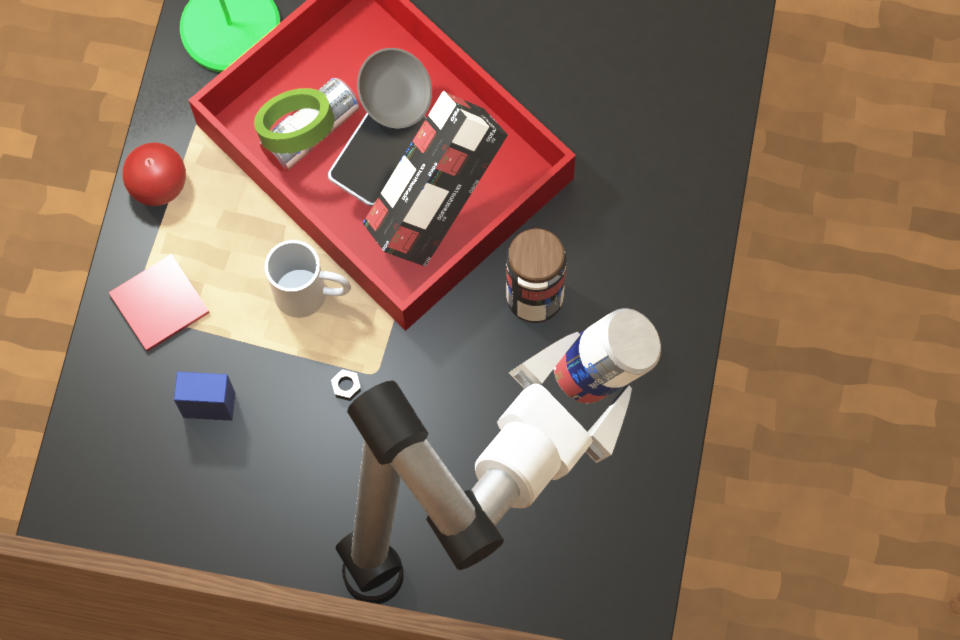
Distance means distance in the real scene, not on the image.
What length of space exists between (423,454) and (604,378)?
0.290 metres

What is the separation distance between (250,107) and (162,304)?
0.295 m

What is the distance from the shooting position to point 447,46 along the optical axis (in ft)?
8.465

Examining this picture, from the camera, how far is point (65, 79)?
3647mm

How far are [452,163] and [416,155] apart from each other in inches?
2.18

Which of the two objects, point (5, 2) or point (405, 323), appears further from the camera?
point (5, 2)

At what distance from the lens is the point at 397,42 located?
265.9 centimetres

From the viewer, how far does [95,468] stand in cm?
247.1

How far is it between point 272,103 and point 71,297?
3.541 ft

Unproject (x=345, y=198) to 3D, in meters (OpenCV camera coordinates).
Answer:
(-0.174, -0.157, 2.584)

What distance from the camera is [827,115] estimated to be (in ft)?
11.823

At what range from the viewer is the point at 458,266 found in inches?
98.17

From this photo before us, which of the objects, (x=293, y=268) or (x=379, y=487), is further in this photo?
(x=293, y=268)

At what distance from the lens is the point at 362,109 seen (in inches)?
103.40

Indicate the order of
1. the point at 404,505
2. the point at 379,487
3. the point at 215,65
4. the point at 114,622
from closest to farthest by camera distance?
the point at 379,487 → the point at 114,622 → the point at 404,505 → the point at 215,65

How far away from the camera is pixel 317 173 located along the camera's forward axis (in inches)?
102.22

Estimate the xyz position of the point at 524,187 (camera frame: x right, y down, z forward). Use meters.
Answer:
(0.058, -0.172, 2.586)
